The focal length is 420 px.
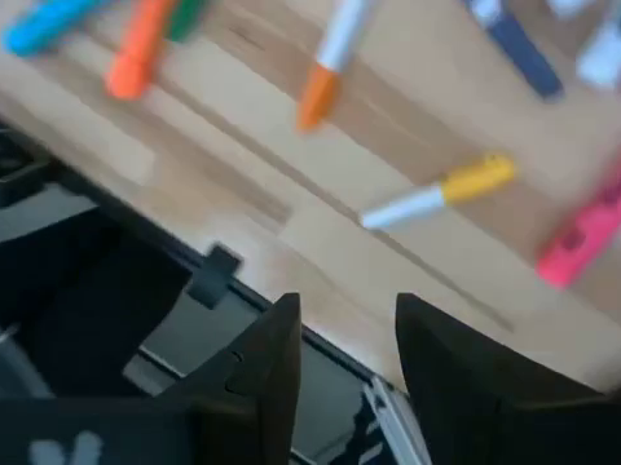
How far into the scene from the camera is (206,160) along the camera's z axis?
273 millimetres

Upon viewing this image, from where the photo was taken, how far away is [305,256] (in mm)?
286

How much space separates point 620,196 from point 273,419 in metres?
0.203

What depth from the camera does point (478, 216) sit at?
235 millimetres

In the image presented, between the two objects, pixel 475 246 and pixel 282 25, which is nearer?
pixel 282 25

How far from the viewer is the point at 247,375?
0.064 meters

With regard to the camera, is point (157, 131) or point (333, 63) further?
point (157, 131)

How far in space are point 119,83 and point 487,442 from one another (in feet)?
0.861

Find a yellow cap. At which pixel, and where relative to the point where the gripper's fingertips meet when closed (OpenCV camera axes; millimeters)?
(479,177), offset (78, -48, 110)

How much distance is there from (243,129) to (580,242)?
0.194 meters

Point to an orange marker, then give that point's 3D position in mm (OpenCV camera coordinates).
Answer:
(141, 52), at (-96, -102, 236)

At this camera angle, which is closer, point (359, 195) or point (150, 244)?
point (359, 195)

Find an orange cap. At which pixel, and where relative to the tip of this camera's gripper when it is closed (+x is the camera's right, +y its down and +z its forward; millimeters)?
(327, 67), offset (-1, -104, 106)

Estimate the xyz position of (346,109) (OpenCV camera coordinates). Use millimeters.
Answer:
(19, -67, 229)

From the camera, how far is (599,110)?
0.631 ft

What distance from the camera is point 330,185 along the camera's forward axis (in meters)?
0.254

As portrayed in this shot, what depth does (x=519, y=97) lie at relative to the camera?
200 mm

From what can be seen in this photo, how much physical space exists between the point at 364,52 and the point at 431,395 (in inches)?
7.06

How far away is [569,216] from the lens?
21.9 cm

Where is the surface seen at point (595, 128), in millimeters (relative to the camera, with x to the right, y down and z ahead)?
(134, -49, 196)

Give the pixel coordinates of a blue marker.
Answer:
[51, 21]
